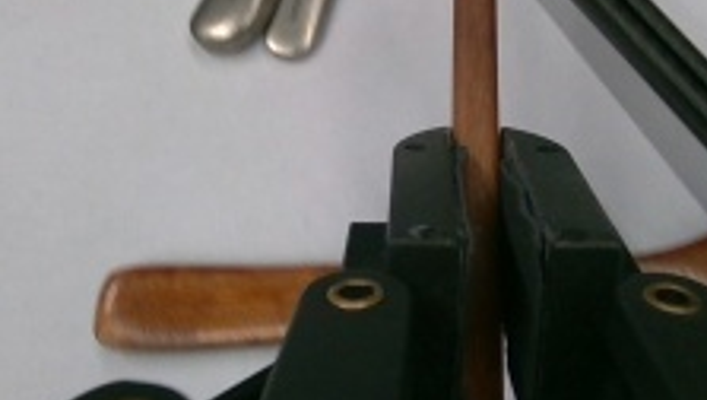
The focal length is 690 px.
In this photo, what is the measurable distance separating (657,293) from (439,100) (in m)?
0.087

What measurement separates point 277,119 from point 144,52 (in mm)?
39

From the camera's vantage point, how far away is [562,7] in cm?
15.4

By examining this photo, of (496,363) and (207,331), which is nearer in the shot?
(496,363)

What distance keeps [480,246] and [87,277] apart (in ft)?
0.294

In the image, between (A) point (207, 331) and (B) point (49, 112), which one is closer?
(A) point (207, 331)

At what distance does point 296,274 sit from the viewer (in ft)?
0.440

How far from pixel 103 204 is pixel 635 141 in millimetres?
112

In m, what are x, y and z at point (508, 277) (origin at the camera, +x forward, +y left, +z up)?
(0.083, -0.019, -0.009)

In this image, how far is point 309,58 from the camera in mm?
158

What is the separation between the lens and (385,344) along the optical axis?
0.062 meters

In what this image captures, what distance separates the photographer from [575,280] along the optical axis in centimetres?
7.1

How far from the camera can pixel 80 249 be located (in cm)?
14.6

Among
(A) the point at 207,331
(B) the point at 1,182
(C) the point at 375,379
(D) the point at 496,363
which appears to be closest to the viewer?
(C) the point at 375,379

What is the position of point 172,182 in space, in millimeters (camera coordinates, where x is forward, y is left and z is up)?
(149, 38, 4)

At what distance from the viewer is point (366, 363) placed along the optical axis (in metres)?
0.059

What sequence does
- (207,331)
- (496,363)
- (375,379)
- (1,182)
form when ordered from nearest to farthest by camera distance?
(375,379) < (496,363) < (207,331) < (1,182)

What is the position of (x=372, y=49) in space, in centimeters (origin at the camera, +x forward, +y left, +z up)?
(15.6, -0.5, 3.5)

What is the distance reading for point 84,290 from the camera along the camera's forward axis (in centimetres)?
14.2

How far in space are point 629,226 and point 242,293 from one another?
7.5 centimetres

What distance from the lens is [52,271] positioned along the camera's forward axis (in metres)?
0.145

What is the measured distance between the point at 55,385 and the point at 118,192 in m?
0.039

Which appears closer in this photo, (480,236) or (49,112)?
(480,236)
